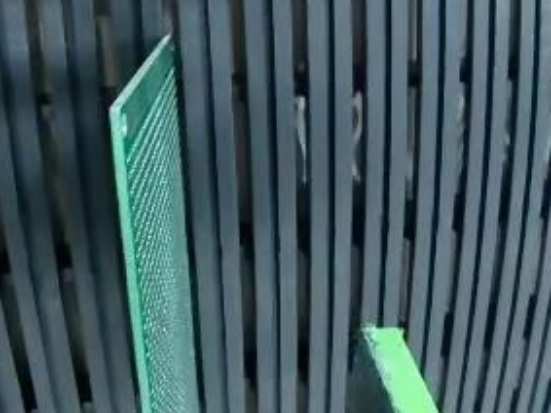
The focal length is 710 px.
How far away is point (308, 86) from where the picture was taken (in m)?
0.17

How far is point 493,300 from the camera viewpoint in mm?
217

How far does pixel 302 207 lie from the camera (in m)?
0.19

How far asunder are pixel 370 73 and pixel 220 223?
0.177 feet

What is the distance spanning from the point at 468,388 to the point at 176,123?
0.13 meters

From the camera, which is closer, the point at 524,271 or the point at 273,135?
the point at 273,135

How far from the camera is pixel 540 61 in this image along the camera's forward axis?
18.8cm

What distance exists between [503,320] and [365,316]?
0.05m

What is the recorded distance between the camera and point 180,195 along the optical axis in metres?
0.17

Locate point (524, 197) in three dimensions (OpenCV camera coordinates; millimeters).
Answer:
(76, -2, 205)

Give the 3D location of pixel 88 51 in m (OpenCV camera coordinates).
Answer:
(-0.042, -0.035, 0.153)

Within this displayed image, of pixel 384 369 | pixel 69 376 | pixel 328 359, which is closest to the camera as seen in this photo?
pixel 384 369

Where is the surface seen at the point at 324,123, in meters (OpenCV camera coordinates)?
(0.013, -0.021, 0.178)

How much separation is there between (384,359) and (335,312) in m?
0.07

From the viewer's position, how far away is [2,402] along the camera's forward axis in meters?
0.18

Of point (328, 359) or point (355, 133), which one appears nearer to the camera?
point (355, 133)

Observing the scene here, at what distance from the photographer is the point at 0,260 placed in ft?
0.56

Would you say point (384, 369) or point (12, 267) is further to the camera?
point (12, 267)

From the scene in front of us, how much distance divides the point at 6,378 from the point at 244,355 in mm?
67

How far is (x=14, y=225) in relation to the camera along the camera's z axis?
6.41 inches

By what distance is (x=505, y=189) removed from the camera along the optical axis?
0.20 metres

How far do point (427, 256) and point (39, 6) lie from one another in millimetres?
125

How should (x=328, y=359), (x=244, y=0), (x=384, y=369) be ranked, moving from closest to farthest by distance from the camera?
1. (x=384, y=369)
2. (x=244, y=0)
3. (x=328, y=359)
